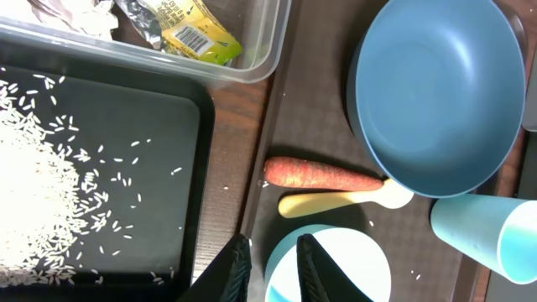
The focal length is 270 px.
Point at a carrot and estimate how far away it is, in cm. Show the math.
Location: (291, 172)
Endpoints: (322, 188), (325, 165)
Apparent span = sqrt((325 - 322)**2 + (188 - 165)**2) = 23 px
Physical span ~ 2.2 cm
Depth = focal length * physical span / apparent span = 270 * 2.2 / 23 = 25.8 cm
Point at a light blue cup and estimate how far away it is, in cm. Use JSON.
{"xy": [485, 225], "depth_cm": 24.7}
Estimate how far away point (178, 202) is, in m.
0.238
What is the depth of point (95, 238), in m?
0.221
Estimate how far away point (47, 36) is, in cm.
12.9
